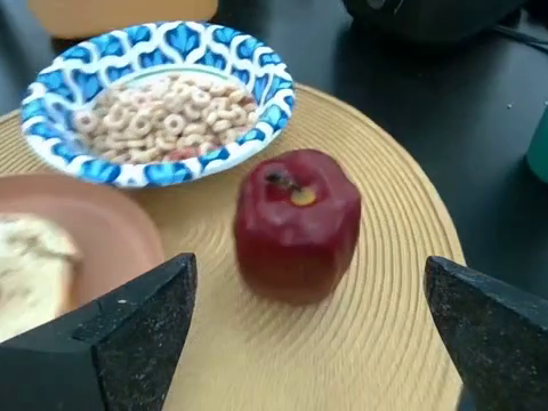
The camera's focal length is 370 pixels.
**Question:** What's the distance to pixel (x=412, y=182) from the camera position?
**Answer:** 0.266 meters

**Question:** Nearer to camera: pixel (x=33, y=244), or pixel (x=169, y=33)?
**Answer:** Pixel (x=33, y=244)

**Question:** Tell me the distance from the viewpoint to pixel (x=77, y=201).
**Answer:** 0.236 meters

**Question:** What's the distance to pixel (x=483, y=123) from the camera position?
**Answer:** 0.313 meters

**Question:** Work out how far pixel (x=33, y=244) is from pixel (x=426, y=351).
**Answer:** 0.216 meters

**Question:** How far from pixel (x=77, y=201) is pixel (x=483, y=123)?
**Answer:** 0.322 meters

